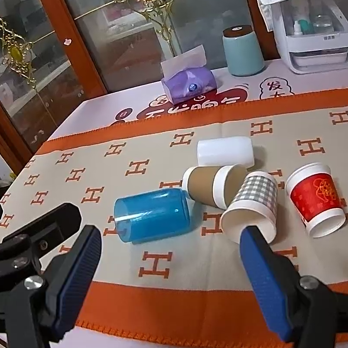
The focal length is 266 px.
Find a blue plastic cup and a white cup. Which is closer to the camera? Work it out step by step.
Blue plastic cup: pixel (154, 215), depth ≈ 36.7 cm
White cup: pixel (224, 151), depth ≈ 41.1 cm
Comparison: 36.7 < 41.1
Closer to the camera: blue plastic cup
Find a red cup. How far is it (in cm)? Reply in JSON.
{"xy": [317, 198], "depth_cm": 28.0}
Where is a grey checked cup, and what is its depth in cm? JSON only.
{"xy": [252, 207], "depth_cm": 29.1}
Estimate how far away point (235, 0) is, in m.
0.707
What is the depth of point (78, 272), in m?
0.088
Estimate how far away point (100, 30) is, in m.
0.848
